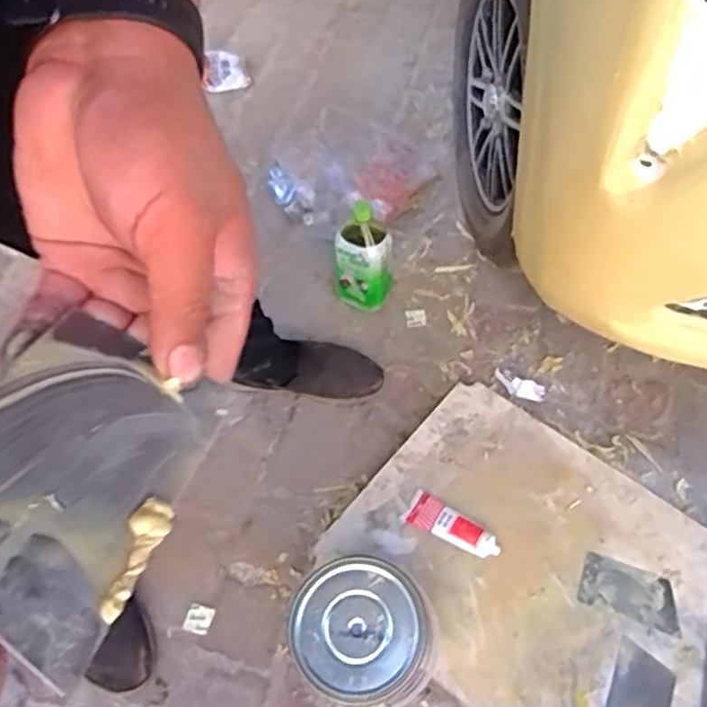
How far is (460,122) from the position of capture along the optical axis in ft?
4.31

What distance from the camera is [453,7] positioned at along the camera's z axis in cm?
171.6

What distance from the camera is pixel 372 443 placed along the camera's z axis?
3.521 ft

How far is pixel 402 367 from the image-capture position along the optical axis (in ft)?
3.78

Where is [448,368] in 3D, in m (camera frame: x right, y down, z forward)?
(0.159, 0.026, 1.145)

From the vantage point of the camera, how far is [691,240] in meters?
0.71

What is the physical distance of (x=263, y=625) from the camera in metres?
0.91

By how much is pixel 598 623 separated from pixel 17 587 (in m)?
0.85

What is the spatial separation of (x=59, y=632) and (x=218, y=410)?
4.07 inches

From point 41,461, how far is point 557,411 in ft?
3.13

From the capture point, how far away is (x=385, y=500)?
989 millimetres

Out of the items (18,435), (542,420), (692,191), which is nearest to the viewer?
(18,435)

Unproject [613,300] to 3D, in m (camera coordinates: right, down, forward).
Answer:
(0.301, -0.061, 0.790)

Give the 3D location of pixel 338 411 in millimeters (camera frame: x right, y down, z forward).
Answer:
(-24, 93, 1101)

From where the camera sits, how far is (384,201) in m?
1.27

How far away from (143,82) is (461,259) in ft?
3.50

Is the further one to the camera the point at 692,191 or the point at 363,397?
the point at 363,397

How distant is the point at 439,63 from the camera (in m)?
1.63

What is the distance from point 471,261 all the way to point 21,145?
1.06 meters

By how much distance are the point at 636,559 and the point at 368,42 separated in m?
1.39

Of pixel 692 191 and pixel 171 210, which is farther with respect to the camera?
pixel 692 191

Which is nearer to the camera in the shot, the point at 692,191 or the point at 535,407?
the point at 692,191

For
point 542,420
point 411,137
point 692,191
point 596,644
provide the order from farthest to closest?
1. point 411,137
2. point 542,420
3. point 596,644
4. point 692,191
